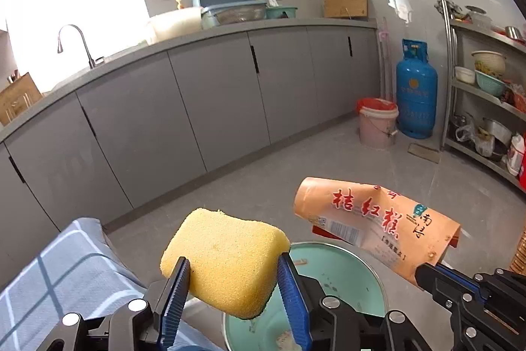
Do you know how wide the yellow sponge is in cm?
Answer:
5 centimeters
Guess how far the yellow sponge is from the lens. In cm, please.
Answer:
11 centimeters
